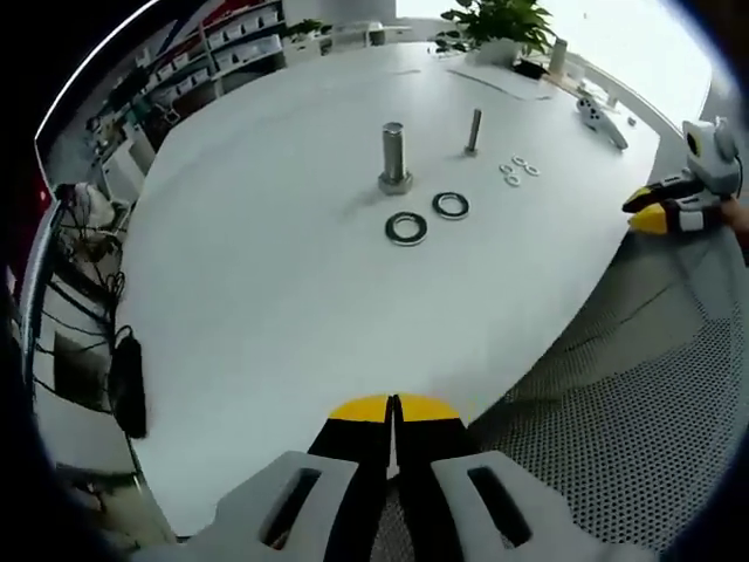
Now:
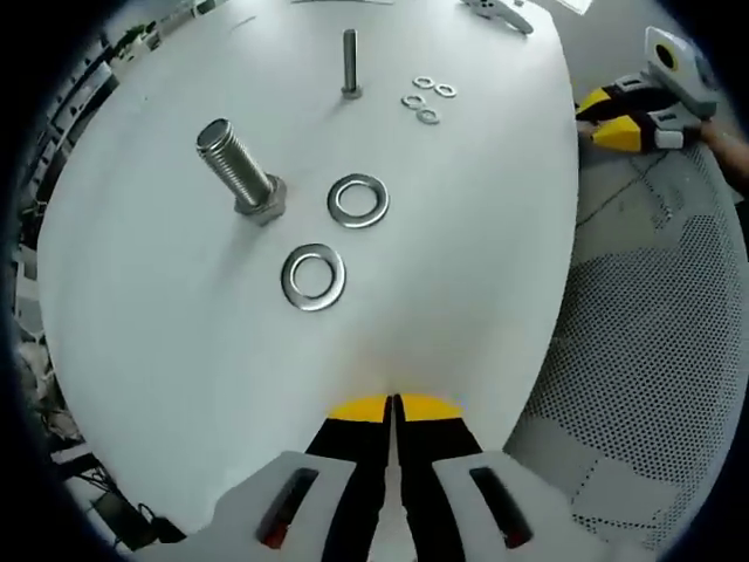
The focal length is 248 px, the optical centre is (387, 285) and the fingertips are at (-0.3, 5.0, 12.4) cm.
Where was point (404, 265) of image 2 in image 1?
[464, 247]
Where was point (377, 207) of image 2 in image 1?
[461, 213]
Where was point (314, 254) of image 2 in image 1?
[413, 219]
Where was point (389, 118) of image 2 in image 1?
[488, 174]
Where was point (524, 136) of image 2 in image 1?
[579, 216]
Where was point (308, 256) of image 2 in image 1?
[408, 218]
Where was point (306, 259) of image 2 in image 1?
[407, 219]
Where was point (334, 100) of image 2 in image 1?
[458, 151]
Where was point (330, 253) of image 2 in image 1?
[423, 222]
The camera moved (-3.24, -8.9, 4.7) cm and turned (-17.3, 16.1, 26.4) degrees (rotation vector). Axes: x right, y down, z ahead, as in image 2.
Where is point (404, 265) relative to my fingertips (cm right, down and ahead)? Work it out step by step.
Match in image 1: (464, 247)
Lens distortion: small
Corrected for the turn = (464, 247) rotated by (17.3, -16.1, -26.4) degrees = (354, 152)
Shift in y = 152 - 265 = -113 px
Pixels from centre = 152 - 285 = -133 px
Depth = (focal length * move down - pixels from centre * move ahead) / shift = (248 * (-8.9) - (-133) * 4.7) / (-113) = (-2207.2 - (-625.1)) / (-113) = -1582.1 / (-113) = 14.0 cm
Right of the camera = (x - centre x) * depth / focal length = (404 - 387) * 14.0 / 248 = 1.0 cm
Down from the camera = (y - centre y) * depth / focal length = (265 - 285) * 14.0 / 248 = -1.1 cm
From the fingertips = (right, down, depth) - fingertips = (1.0, -1.1, 14.0) - (-0.3, 5.0, 12.4) = (1.3, -6.1, 1.6) cm
Would closing now pinch that exact spot? no
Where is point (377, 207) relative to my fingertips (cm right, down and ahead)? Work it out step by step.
Match in image 1: (461, 213)
Lens distortion: too large to triangulate
Depth ~ 13.8 cm
Right of the camera ~ -0.6 cm
Down from the camera ~ -4.5 cm
From the fingertips = (right, down, depth) - fingertips = (-0.6, -4.5, 13.8) - (-0.3, 5.0, 12.4) = (-0.3, -9.5, 1.4) cm
Would closing now pinch that exact spot? no
